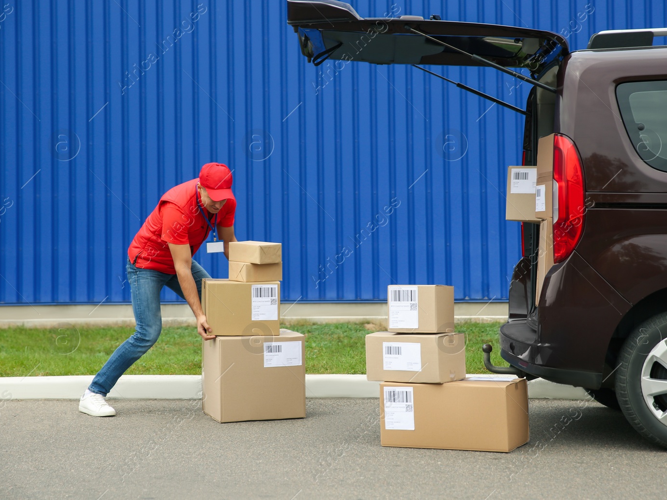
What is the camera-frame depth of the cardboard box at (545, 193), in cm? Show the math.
Edges: (547, 171), (546, 218)
True size parallel to the image plane ≈ 26.7 cm
Size in pixels = sqrt((547 - 546)^2 + (218 - 171)^2) = 47 px
Focal length ≈ 700 px
Depth = focal length * true size / size in pixels = 700 * 26.7 / 47 = 397.7 cm
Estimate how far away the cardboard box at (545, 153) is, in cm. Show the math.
Edges: (546, 136), (545, 177)
True size parallel to the image plane ≈ 23.2 cm
Size in pixels = sqrt((546 - 545)^2 + (177 - 136)^2) = 41 px
Depth = focal length * true size / size in pixels = 700 * 23.2 / 41 = 396.1 cm
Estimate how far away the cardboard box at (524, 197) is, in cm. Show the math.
Edges: (524, 165), (522, 221)
True size parallel to the image plane ≈ 34.3 cm
Size in pixels = sqrt((524 - 522)^2 + (221 - 165)^2) = 56 px
Depth = focal length * true size / size in pixels = 700 * 34.3 / 56 = 428.7 cm
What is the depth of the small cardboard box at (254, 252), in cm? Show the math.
Edges: (228, 250), (281, 254)
True size parallel to the image plane ≈ 34.5 cm
Size in pixels = sqrt((281 - 228)^2 + (254 - 250)^2) = 53 px
Depth = focal length * true size / size in pixels = 700 * 34.5 / 53 = 455.7 cm
